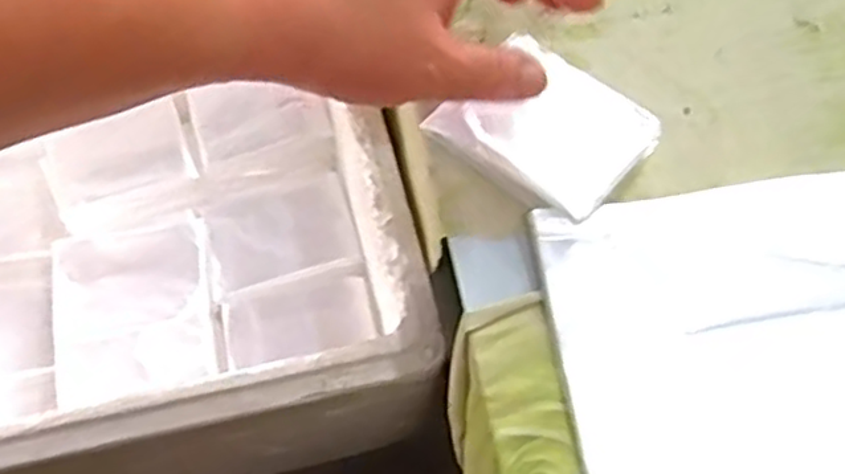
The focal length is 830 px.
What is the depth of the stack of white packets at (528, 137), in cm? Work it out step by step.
Edge pixels: (442, 103), (595, 210)
True size ≈ 8.5 cm
Size in pixels = √((595 - 442)² + (210 - 103)²) = 187 px
Depth = focal length · true size / size in pixels = 830 · 8.5 / 187 = 37.7 cm
